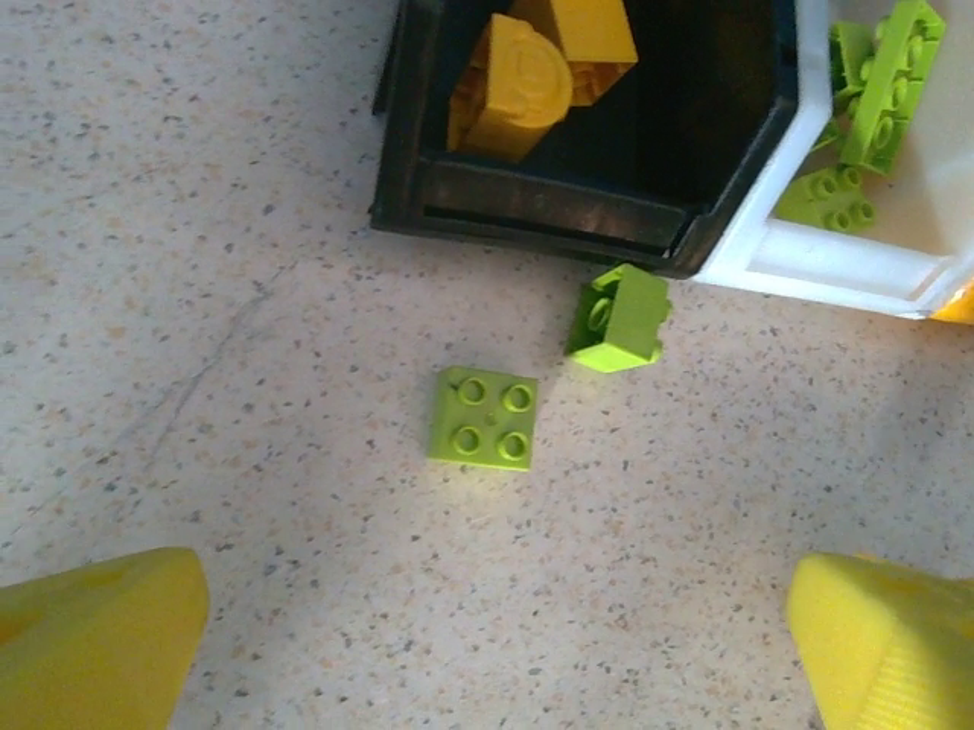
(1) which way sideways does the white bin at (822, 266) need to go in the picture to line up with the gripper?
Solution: left
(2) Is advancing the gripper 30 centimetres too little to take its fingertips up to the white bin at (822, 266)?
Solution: no
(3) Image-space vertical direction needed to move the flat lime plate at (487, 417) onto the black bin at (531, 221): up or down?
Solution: up
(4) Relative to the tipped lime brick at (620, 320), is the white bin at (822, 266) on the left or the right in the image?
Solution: right
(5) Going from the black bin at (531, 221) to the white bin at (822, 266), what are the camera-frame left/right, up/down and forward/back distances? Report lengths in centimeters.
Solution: 11.4 centimetres to the right, 0.9 centimetres down and 3.3 centimetres forward
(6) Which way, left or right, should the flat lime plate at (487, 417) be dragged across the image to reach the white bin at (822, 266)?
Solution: right
